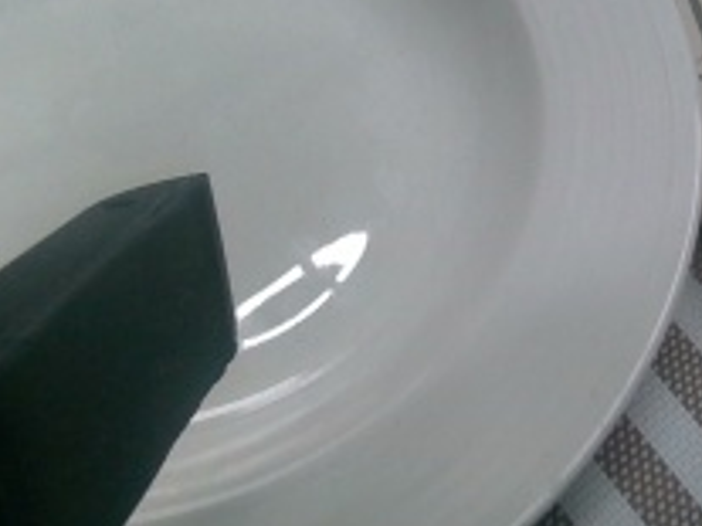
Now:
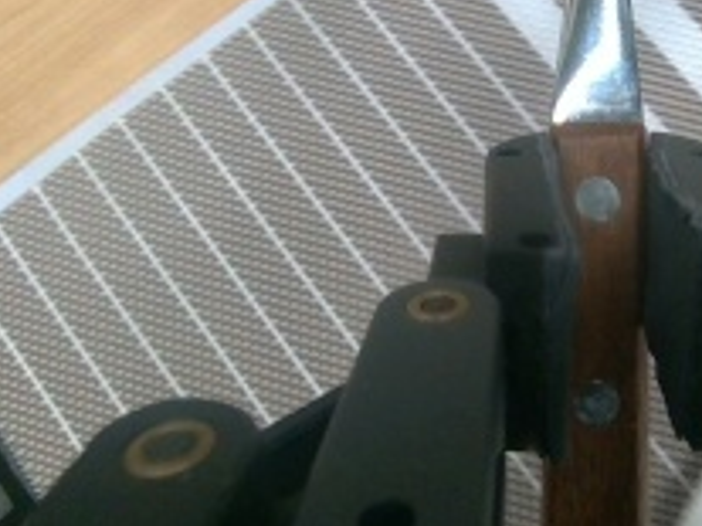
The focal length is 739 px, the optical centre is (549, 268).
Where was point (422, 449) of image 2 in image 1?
on the gripper
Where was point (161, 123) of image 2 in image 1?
out of view
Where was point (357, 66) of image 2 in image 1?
out of view
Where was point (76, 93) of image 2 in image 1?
out of view
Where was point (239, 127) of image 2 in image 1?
out of view
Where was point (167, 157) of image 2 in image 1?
out of view
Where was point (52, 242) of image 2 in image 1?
out of view
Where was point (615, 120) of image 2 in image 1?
out of view
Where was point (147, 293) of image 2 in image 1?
out of view
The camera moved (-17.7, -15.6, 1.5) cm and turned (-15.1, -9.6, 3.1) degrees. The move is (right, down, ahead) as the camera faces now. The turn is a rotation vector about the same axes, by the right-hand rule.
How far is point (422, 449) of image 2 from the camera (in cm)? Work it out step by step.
Same point in image 1: it moves with the camera, so can't triangulate
Depth by eye ~ 6.0 cm
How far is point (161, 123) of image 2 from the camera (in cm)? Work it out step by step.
Same point in image 1: out of view, so can't triangulate
Depth by eye ~ 19.4 cm
